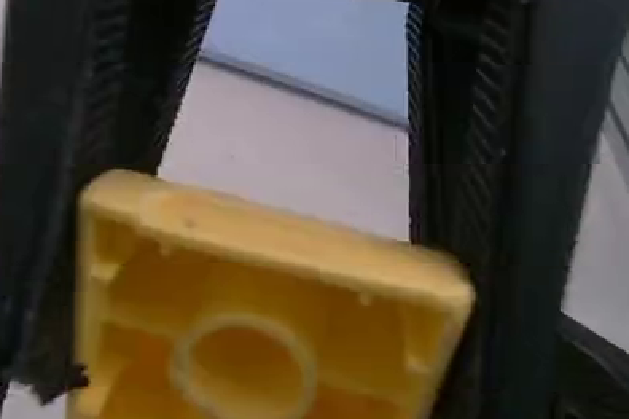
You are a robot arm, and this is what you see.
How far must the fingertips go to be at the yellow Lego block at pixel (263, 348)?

43 mm.

